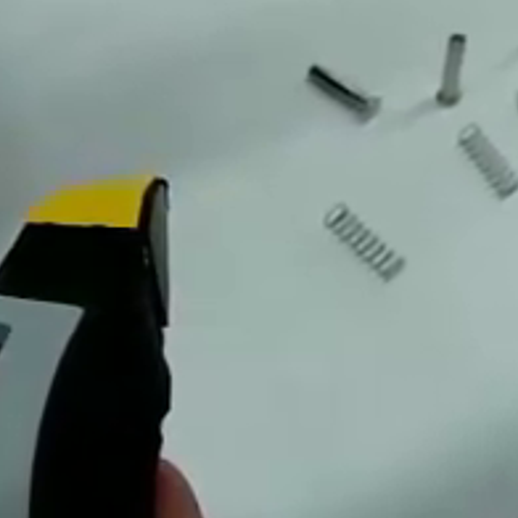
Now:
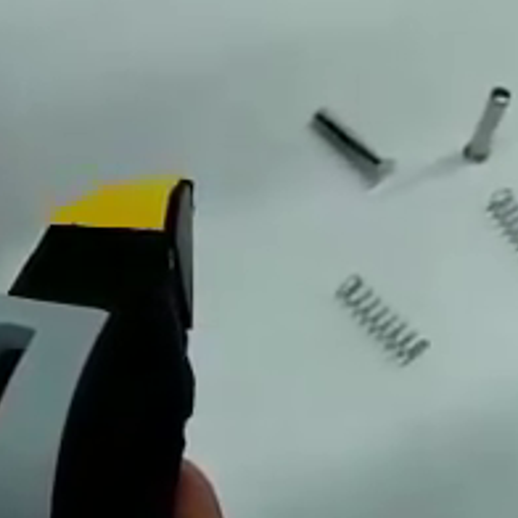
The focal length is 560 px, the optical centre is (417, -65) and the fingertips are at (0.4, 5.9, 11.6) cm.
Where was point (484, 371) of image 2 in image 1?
[456, 286]
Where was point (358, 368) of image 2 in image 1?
[342, 285]
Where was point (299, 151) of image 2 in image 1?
[296, 99]
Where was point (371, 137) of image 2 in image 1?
[360, 82]
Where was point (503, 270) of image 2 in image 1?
[473, 197]
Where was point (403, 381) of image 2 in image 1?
[382, 294]
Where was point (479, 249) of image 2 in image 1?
[452, 180]
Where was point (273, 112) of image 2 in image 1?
[271, 71]
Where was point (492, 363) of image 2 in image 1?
[463, 279]
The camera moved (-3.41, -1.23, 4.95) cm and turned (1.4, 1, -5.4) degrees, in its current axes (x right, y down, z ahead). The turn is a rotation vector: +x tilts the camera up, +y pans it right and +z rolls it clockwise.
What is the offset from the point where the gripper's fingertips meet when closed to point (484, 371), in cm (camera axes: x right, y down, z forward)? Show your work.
Same point in image 1: (456, 286)
Lens distortion: too large to triangulate
Depth by eye ≈ 21.2 cm
Right of the camera ≈ 3.3 cm
Down from the camera ≈ 21.4 cm
Offset = (right, down, depth) - fingertips = (3.3, 21.4, 21.2) - (0.4, 5.9, 11.6) = (2.9, 15.5, 9.6) cm
Between the fingers? no
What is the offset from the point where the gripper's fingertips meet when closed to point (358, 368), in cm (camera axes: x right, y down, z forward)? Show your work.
Same point in image 1: (342, 285)
Lens distortion: too large to triangulate
Depth by eye ≈ 20.6 cm
Right of the camera ≈ -2.8 cm
Down from the camera ≈ 20.6 cm
Offset = (right, down, depth) - fingertips = (-2.8, 20.6, 20.6) - (0.4, 5.9, 11.6) = (-3.2, 14.7, 9.0) cm
Between the fingers? no
